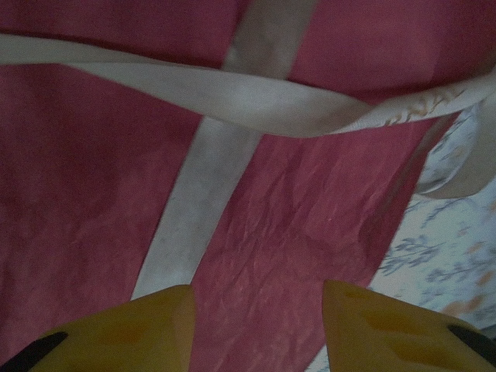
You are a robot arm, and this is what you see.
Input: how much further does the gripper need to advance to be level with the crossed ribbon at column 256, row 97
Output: Approx. 0.042 m.
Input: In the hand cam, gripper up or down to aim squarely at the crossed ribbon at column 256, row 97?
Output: Nudge it up.
